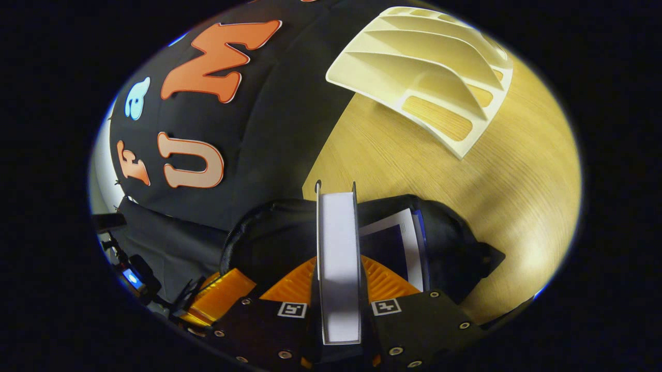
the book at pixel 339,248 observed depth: 11.9 cm
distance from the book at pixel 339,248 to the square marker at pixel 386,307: 6.6 cm
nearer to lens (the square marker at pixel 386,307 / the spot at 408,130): the square marker at pixel 386,307
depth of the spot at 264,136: 50.3 cm
